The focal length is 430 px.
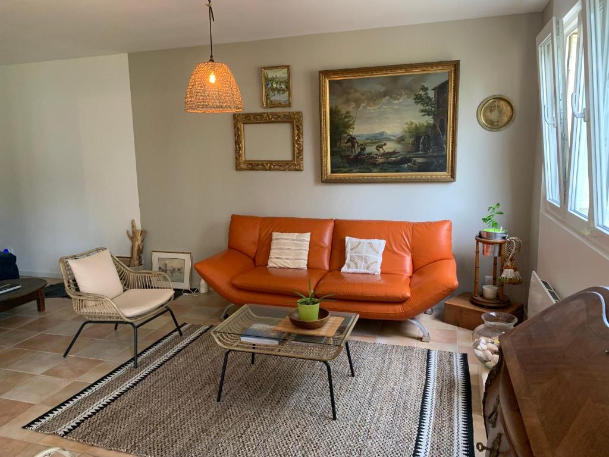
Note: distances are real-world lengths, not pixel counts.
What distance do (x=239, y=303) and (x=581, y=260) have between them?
259cm

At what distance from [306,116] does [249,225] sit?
1.26 metres

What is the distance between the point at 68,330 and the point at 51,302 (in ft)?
3.23

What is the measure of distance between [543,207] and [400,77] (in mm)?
1702

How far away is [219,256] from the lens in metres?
4.21

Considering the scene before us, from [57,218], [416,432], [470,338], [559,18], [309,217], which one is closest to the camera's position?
[416,432]

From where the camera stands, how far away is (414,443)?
2260mm

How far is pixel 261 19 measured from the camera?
3764mm

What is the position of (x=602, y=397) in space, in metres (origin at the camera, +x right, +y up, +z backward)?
(0.65, -0.37, -0.95)

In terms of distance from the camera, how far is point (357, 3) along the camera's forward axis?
3.40 m

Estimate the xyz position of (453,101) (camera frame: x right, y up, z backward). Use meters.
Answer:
(1.35, 1.15, -3.93)

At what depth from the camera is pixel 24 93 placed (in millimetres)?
5336

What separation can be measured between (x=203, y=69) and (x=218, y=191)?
1.99 metres

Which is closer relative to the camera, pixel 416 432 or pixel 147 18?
pixel 416 432

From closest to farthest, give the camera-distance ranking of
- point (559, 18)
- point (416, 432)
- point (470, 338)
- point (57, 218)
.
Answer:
point (416, 432) → point (559, 18) → point (470, 338) → point (57, 218)

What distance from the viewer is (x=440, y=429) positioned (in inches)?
93.3

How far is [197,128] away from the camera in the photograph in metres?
4.76

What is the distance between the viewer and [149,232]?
5160 mm

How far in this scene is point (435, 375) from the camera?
294cm

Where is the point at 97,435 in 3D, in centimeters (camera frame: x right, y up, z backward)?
(-115, -115, -240)

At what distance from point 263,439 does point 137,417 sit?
80 cm

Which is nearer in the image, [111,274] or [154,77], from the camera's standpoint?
[111,274]

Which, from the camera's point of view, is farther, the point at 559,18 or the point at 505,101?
the point at 505,101
